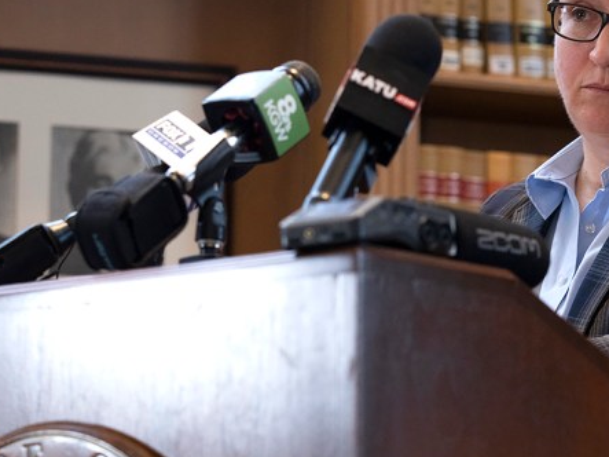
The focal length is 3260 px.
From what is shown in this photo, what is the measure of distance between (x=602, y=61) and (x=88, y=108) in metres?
3.31

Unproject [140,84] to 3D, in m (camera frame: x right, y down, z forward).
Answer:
(-0.34, -0.30, 6.80)

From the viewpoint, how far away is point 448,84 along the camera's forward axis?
6.73m

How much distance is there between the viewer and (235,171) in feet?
8.17

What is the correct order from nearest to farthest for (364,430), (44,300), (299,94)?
(364,430)
(44,300)
(299,94)

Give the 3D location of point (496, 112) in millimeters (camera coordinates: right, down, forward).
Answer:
(427, -258, 7230)

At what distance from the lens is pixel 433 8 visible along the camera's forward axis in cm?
669

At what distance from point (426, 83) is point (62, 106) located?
459 centimetres

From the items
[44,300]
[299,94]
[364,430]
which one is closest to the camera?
[364,430]

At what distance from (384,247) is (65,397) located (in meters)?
0.30

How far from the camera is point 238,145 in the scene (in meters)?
2.32

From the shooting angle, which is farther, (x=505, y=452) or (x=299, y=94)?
(x=299, y=94)

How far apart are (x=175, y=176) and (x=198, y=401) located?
0.42m

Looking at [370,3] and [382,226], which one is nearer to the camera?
[382,226]

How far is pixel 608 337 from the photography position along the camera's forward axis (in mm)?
2612

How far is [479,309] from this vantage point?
1.81 metres

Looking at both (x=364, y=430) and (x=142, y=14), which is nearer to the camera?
(x=364, y=430)

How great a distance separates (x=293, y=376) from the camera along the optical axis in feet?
5.64

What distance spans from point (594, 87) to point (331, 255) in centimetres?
185

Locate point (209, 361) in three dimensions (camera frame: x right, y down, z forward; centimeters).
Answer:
(-5, 7, 182)

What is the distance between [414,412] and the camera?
1.71 meters

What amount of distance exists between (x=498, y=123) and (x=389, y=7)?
98cm

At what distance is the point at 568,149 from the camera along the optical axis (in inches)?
144
